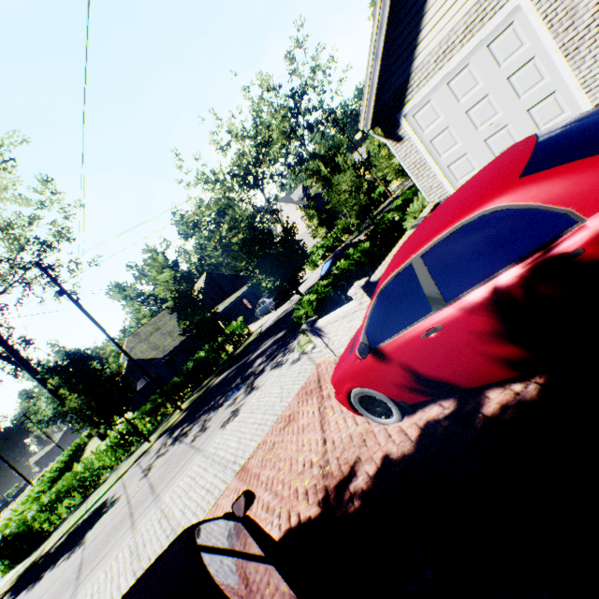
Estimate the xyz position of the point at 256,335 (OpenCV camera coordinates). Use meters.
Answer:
(-3.28, 2.78, 23.09)

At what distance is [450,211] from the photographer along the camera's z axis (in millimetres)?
2564

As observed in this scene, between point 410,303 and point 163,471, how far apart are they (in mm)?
12993

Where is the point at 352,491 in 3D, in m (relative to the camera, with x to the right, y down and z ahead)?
(0.62, 2.27, 3.54)

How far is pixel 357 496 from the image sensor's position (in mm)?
3393

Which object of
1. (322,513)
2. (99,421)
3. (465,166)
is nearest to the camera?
(322,513)

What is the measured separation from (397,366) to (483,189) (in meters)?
1.85

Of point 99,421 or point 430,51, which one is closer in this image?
point 430,51

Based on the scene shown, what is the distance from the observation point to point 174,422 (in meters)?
18.1

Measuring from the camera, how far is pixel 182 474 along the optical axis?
398 inches

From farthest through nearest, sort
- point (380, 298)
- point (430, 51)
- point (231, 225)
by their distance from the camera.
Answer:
1. point (231, 225)
2. point (430, 51)
3. point (380, 298)

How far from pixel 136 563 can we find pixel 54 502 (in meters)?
14.4

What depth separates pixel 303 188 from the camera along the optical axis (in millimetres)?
56469

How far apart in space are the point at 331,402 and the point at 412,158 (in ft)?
26.4

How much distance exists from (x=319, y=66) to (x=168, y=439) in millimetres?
38843

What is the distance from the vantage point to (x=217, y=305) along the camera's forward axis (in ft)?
114

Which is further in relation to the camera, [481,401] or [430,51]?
[430,51]

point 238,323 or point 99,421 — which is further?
point 238,323

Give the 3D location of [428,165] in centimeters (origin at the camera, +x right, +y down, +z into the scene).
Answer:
(408, -426, 949)

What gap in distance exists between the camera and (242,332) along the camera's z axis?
83.5ft

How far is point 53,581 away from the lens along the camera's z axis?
403 inches

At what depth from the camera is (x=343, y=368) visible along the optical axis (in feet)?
12.9

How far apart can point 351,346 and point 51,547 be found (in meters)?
19.2
